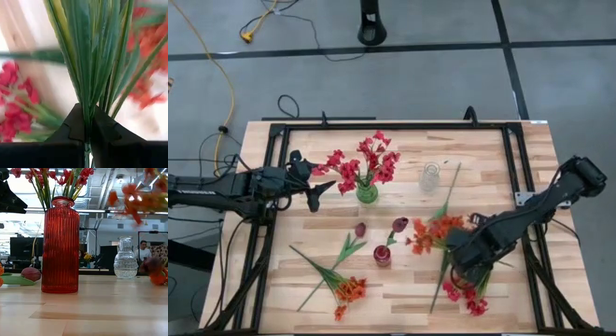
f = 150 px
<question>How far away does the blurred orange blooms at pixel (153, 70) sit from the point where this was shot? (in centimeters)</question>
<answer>22.5cm</answer>
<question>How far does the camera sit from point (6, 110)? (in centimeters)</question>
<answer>21.9cm</answer>
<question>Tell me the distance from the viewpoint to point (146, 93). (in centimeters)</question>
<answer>23.5cm</answer>
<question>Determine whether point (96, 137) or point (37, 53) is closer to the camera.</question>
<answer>Point (96, 137)</answer>
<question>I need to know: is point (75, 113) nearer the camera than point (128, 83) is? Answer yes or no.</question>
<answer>Yes</answer>
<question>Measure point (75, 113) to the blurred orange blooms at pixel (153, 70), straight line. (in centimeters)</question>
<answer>17.9cm</answer>
